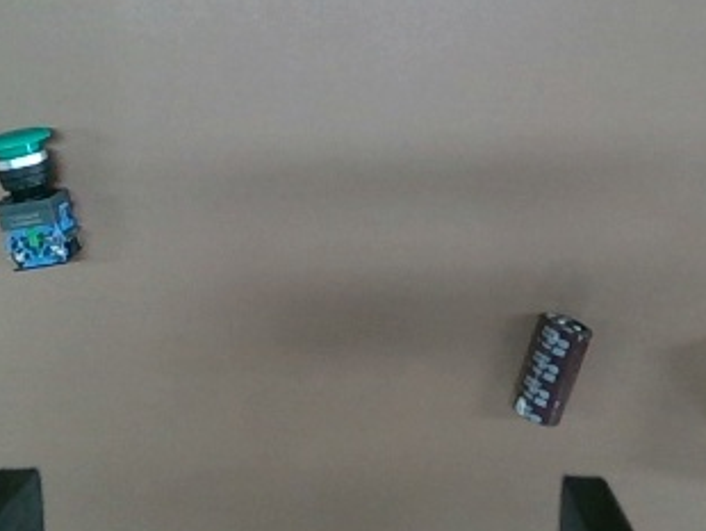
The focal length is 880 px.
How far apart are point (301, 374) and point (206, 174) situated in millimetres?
137

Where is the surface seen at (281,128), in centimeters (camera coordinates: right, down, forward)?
(-4.2, -8.1, 51.3)

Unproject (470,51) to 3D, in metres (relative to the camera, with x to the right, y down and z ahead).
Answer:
(0.068, -0.124, 0.498)

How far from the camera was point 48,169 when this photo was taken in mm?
522

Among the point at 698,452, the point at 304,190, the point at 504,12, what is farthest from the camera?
the point at 698,452

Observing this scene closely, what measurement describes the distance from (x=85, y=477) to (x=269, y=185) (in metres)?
0.225

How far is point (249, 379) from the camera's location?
0.557 metres

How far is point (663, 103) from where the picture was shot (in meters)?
0.505

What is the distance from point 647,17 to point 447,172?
14.5 cm

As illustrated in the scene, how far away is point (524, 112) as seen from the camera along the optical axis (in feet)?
1.665

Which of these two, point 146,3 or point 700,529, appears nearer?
point 146,3

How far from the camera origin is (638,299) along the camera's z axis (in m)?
0.539

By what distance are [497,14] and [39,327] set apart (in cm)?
33.4

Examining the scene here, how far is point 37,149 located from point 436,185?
0.229m

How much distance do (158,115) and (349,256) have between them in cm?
14.1

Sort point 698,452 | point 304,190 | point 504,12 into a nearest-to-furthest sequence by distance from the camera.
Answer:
point 504,12, point 304,190, point 698,452

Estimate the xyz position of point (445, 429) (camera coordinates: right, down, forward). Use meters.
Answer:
(0.058, 0.101, 0.564)

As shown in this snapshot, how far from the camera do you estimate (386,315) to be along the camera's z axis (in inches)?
21.42

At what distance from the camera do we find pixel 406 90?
0.505 meters

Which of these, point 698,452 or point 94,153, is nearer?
point 94,153

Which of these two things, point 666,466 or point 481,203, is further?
point 666,466

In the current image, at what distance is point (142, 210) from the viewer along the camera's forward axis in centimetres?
52.8

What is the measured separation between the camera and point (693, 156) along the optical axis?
0.513 m
